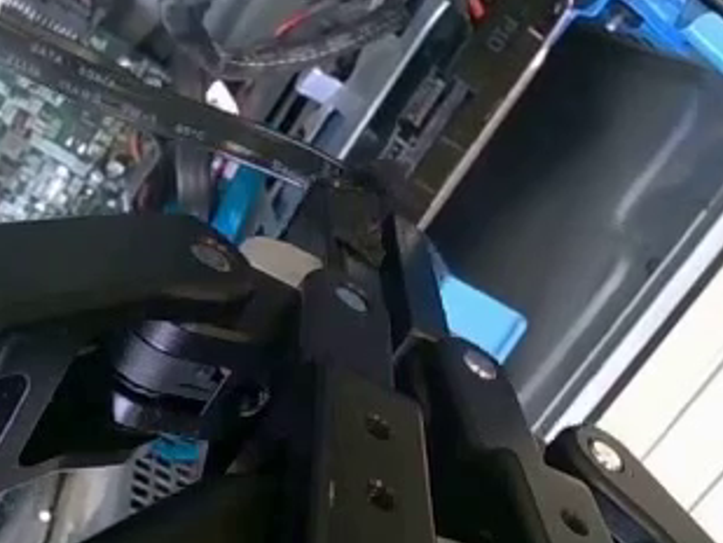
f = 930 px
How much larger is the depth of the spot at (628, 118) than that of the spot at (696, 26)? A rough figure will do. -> 66 mm
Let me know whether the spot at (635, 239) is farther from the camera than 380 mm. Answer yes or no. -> No
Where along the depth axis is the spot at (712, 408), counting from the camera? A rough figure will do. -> 410 mm
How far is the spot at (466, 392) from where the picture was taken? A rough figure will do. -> 117 mm
